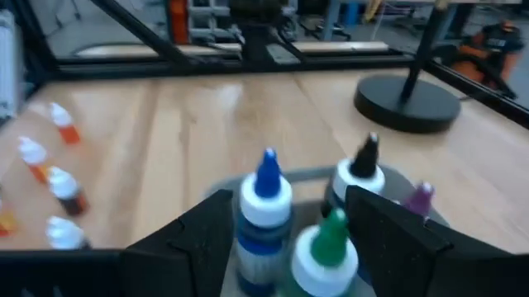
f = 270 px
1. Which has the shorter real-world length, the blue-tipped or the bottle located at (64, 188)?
the blue-tipped
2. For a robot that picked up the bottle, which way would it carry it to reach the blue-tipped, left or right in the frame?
right
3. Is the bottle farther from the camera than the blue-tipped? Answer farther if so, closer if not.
farther
